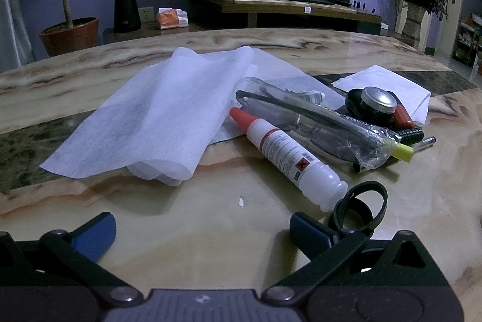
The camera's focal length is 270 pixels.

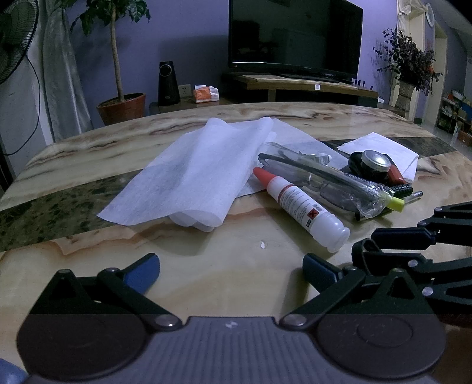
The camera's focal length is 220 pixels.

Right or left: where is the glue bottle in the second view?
right
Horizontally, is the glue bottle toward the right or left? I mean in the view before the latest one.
right
